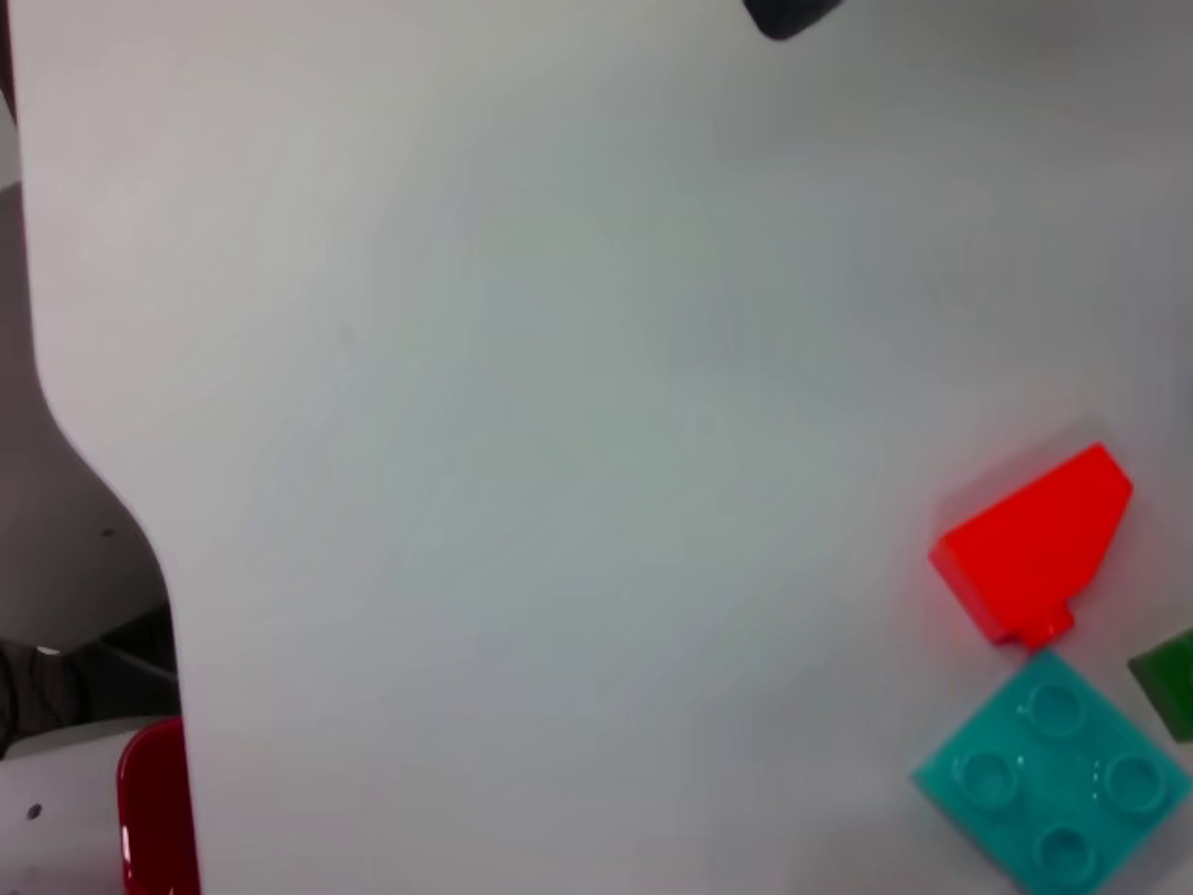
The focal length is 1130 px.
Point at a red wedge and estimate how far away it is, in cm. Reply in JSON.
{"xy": [1031, 539], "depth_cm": 18.3}
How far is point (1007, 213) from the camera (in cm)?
21.4
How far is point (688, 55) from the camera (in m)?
0.234
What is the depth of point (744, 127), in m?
0.227
